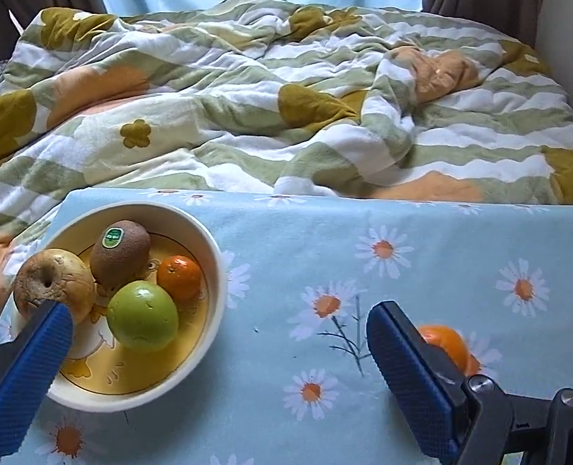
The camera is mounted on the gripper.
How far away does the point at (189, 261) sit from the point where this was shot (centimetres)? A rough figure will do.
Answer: 30 centimetres.
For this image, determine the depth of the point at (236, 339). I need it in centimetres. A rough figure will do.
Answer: 29 centimetres.
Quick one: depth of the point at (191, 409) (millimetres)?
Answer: 254 millimetres.
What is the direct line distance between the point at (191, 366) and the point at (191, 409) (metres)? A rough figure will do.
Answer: 0.04 metres.
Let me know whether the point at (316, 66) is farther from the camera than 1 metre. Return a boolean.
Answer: False
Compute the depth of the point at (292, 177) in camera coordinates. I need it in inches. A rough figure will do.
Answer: 21 inches.
